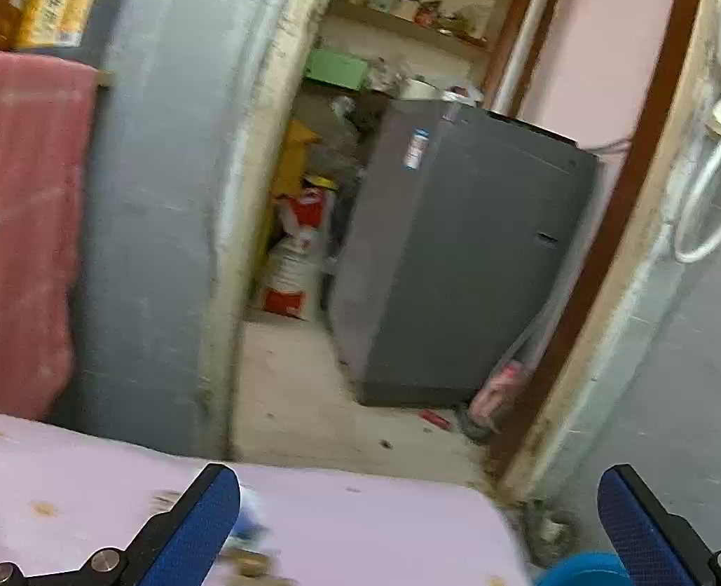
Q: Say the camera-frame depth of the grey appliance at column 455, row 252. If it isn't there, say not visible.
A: 105.4 cm
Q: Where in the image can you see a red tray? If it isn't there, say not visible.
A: not visible
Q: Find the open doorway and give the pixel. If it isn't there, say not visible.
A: column 413, row 224
